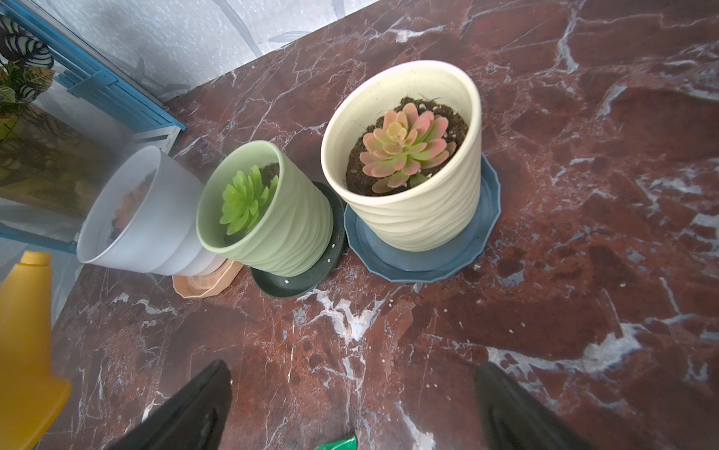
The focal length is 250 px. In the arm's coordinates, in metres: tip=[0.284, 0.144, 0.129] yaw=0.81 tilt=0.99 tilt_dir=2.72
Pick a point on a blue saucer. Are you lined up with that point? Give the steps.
Blue saucer: at (400, 266)
Spot straight below the gripper: (424, 364)
Gap right in the picture ~ -0.011 m
Gap up in the picture ~ 0.074 m
Picture right, in the arm's axes = (cos(yaw), sin(yaw)) = (cos(0.81), sin(0.81)) = (0.689, 0.724)
Picture up, in the arm's axes = (-sin(yaw), cos(yaw)) = (-0.724, 0.689)
Move = gap right * picture right + gap up * picture up = -0.011 * (0.689, 0.724) + 0.074 * (-0.724, 0.689) = (-0.061, 0.043) m
Goal = tip + move = (0.284, 0.144) + (-0.061, 0.043) = (0.223, 0.187) m
Length of the move = sqrt((-0.061)**2 + 0.043**2) = 0.075 m
Lined up (within 0.02 m)? 0.075 >= 0.02, so no
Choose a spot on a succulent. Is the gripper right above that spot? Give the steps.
Succulent: at (408, 147)
Spot straight below the gripper: (424, 364)
Gap right in the picture ~ 0.022 m (as if seen from straight overhead; perspective puts the point's pixel left of the landing spot)
Gap up in the picture ~ 0.123 m
Picture right, in the arm's axes = (cos(yaw), sin(yaw)) = (cos(0.81), sin(0.81)) = (0.689, 0.724)
Picture up, in the arm's axes = (-sin(yaw), cos(yaw)) = (-0.724, 0.689)
Move = gap right * picture right + gap up * picture up = 0.022 * (0.689, 0.724) + 0.123 * (-0.724, 0.689) = (-0.074, 0.101) m
Goal = tip + move = (0.284, 0.144) + (-0.074, 0.101) = (0.210, 0.245) m
Length of the move = sqrt((-0.074)**2 + 0.101**2) = 0.125 m
Lined up (within 0.02 m)? 0.125 >= 0.02, so no
